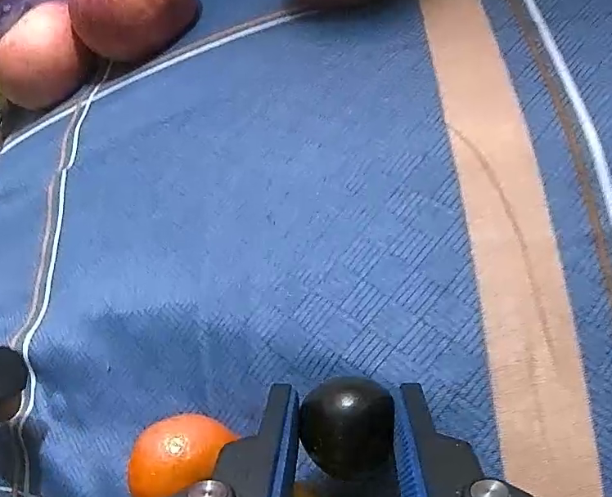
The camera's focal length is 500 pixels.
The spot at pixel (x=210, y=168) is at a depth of 203 mm.
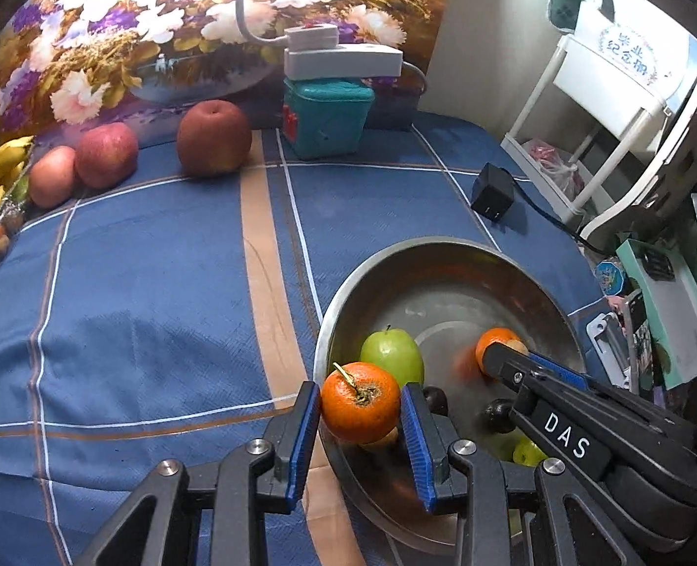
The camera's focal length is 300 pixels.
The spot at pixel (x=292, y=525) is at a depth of 134 mm.
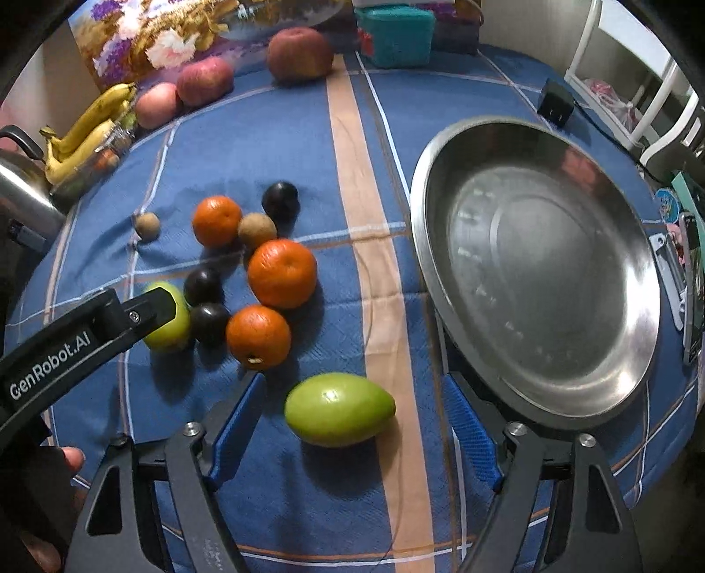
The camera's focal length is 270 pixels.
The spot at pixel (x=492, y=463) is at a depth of 60 mm.
